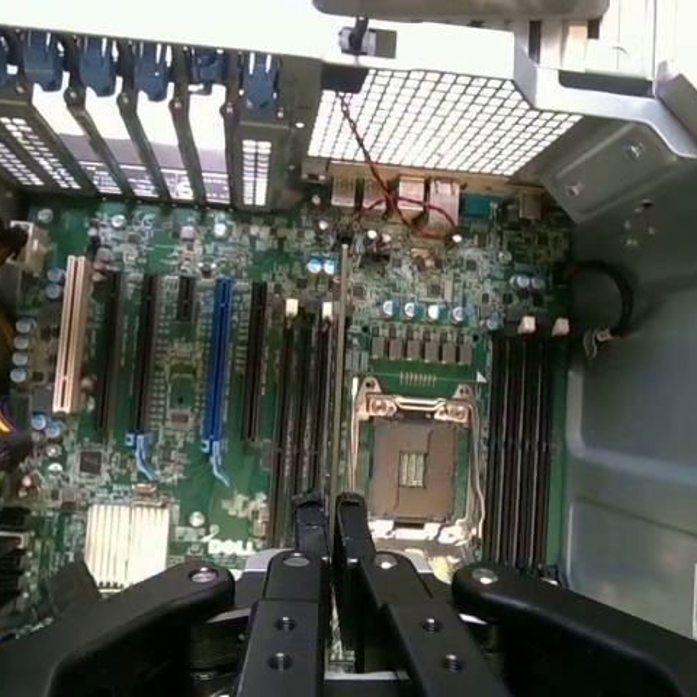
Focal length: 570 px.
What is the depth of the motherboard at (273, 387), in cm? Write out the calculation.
Physical size ≈ 27.4 cm
Edges: (2, 398), (493, 379)
Size in the image = √((493 − 2)² + (398 − 379)²) = 491 px
Distance from the camera = focal length × physical size ÷ size in the image = 570 × 27.4 ÷ 491 = 31.8 cm
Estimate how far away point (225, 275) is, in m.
0.332
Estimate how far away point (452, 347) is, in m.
0.332
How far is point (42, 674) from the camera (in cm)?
7.3
